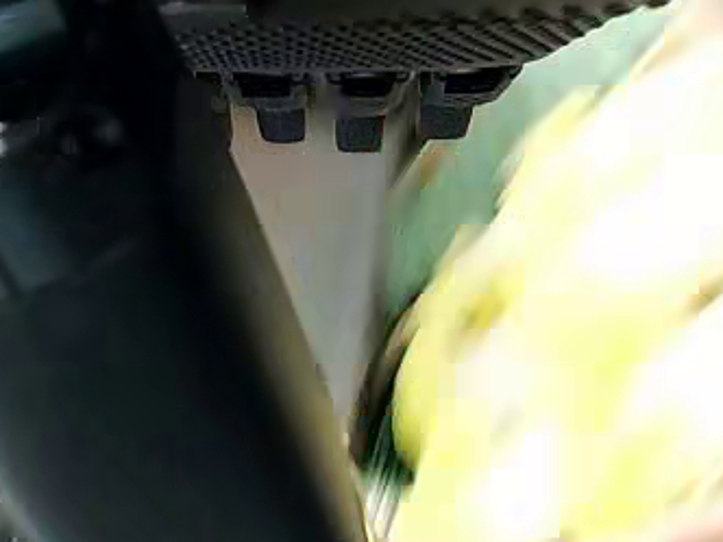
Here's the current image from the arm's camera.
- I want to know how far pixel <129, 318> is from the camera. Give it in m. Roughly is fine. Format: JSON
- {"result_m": 0.05}
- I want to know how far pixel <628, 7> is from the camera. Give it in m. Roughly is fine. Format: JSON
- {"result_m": 0.07}
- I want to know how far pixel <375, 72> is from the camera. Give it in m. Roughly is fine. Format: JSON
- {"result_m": 0.10}
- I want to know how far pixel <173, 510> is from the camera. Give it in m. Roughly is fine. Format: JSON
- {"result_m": 0.06}
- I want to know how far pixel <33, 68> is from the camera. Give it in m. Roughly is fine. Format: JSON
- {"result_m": 0.05}
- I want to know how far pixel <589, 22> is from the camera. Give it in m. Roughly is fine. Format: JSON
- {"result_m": 0.07}
